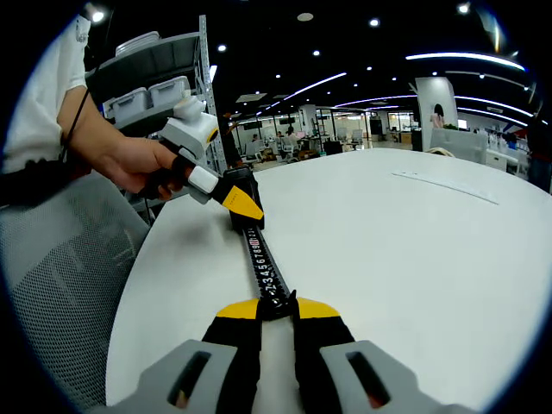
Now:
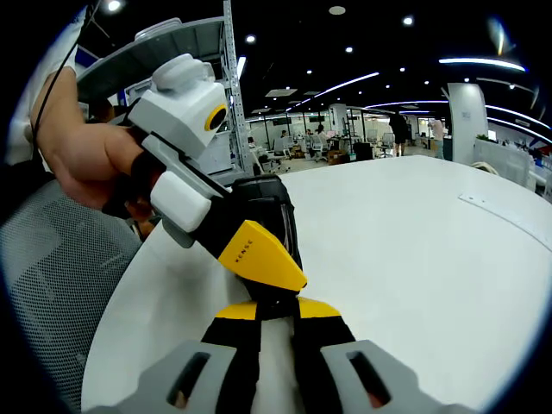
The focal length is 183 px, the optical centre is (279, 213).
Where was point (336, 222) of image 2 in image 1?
[289, 196]
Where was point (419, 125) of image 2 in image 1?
[389, 120]
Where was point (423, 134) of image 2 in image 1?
[394, 128]
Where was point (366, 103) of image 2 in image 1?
[336, 103]
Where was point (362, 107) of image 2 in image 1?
[332, 106]
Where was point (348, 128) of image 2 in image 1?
[318, 127]
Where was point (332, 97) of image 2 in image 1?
[301, 99]
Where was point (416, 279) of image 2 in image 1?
[334, 215]
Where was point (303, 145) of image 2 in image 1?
[274, 147]
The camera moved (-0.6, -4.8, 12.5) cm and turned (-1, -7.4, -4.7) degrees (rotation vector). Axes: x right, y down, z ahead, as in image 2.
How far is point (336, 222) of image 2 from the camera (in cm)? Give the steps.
In image 1: (289, 196)
Lens distortion: small
Corrected for the turn = (289, 196) rotated by (1, 7.4, 4.7) degrees = (315, 194)
Parallax in y = 194 - 222 = -28 px
Pixels from centre = 194 - 213 = -19 px
Depth = (focal length * move down - pixels from centre * move ahead) / parallax = (183 * (-4.8) - (-19) * 12.5) / (-28) = (-878.4 - (-237.5)) / (-28) = -640.9 / (-28) = 22.9 cm
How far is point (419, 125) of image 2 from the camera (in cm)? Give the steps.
In image 1: (389, 120)
Lens distortion: too large to triangulate
Depth ≈ 433.8 cm
